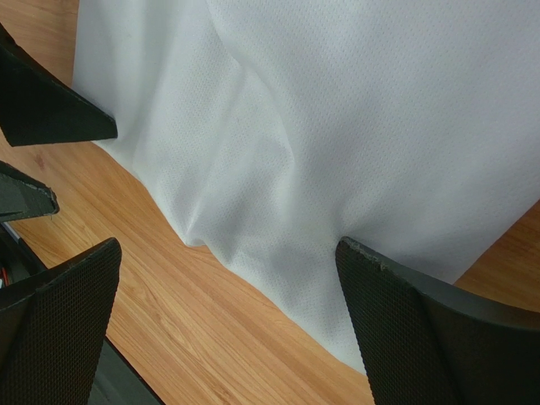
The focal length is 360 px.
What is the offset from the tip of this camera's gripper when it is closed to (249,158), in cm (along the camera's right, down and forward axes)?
(0.6, -3.7, 1.8)

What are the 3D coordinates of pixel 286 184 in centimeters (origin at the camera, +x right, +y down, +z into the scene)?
(0.7, -0.8, 15.7)

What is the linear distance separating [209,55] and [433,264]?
0.424 feet

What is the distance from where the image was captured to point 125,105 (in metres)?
0.212

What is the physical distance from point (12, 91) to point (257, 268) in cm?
18.5

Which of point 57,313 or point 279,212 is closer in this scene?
point 57,313

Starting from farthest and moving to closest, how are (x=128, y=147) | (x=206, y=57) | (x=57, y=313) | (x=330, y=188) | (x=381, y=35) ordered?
1. (x=128, y=147)
2. (x=206, y=57)
3. (x=330, y=188)
4. (x=381, y=35)
5. (x=57, y=313)

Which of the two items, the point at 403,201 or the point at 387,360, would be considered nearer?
the point at 387,360

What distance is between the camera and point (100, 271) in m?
0.119

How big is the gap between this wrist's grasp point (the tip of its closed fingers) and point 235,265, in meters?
0.038

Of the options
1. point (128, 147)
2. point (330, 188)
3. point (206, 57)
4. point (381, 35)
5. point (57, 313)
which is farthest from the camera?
point (128, 147)

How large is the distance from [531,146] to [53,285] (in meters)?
0.137

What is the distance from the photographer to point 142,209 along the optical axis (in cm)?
23.5

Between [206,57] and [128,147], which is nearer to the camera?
[206,57]

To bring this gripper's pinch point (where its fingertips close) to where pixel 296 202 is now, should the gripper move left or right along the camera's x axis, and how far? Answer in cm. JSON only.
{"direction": "right", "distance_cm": 2.7}

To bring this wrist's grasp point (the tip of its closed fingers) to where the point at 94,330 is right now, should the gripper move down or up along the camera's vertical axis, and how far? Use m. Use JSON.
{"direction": "down", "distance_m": 0.026}

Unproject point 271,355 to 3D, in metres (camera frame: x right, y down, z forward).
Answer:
(0.000, 0.082, 0.196)

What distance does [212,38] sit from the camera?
16.4cm

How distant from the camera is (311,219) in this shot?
0.508 feet

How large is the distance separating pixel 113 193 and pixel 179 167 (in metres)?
0.085

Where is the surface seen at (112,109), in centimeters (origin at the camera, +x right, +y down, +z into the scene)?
(-9.9, -5.9, 22.0)

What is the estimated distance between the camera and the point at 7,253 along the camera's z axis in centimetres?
38.4

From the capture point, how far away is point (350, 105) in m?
0.132

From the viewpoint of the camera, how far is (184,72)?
7.04 inches

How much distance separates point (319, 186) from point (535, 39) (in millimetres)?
77

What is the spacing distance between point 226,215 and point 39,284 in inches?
3.92

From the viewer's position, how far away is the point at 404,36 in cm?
12.0
